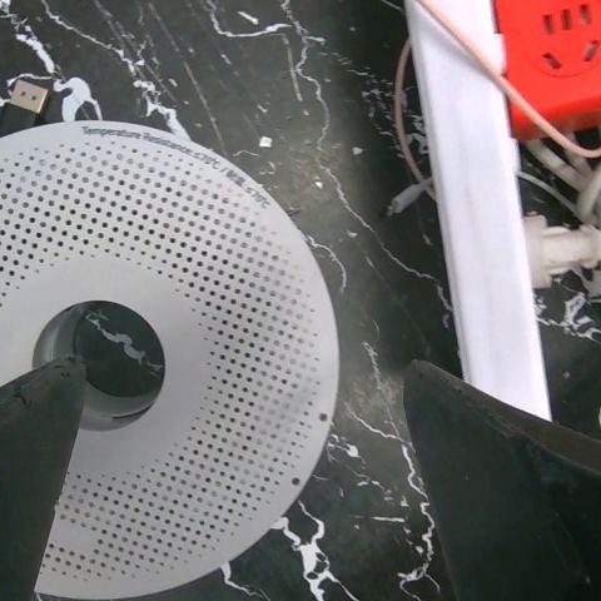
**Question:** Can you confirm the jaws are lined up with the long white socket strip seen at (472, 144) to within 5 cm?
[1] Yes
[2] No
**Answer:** 2

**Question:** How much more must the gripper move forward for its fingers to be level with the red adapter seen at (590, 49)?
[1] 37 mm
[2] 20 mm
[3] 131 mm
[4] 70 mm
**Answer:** 3

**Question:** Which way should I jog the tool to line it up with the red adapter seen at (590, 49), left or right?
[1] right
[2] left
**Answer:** 1

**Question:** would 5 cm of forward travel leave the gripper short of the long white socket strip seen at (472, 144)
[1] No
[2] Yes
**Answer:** 2

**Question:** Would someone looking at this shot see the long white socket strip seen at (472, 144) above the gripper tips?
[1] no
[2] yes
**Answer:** 2

